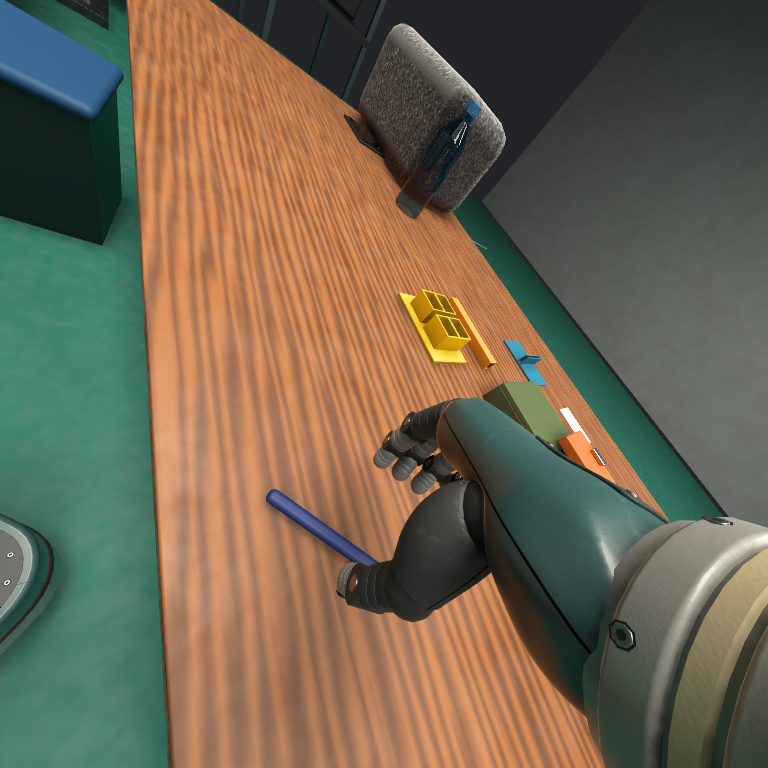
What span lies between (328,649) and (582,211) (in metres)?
8.508

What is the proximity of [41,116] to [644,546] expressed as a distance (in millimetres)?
1444

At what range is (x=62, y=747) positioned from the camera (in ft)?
1.744

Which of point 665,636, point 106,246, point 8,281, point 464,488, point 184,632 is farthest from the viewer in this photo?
point 106,246

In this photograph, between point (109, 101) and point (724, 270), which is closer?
point (109, 101)

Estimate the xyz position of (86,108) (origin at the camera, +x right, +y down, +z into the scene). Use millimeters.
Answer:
(-812, -752, 772)

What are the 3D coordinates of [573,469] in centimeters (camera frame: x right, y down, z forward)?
(5.3, 2.4, 8.0)

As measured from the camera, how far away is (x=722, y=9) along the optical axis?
15.502 feet

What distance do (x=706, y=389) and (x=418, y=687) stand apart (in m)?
7.374

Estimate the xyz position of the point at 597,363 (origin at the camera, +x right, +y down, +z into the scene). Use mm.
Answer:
(4002, -384, 5300)

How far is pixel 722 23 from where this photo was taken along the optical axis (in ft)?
15.515

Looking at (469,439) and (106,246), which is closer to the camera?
(469,439)

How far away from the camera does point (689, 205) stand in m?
5.062

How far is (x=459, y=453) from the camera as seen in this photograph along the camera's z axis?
0.109 metres

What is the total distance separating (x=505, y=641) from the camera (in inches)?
11.37

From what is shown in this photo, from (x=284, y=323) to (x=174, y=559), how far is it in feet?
0.811

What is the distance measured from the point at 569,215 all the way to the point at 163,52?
8184 millimetres

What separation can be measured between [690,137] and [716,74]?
2.984ft

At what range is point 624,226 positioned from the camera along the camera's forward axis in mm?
5734

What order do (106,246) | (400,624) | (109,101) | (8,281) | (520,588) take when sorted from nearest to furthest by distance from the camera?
(520,588) < (400,624) < (8,281) < (109,101) < (106,246)

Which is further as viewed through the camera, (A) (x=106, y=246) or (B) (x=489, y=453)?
(A) (x=106, y=246)

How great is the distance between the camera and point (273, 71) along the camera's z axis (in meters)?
0.836

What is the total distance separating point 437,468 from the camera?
0.650 feet
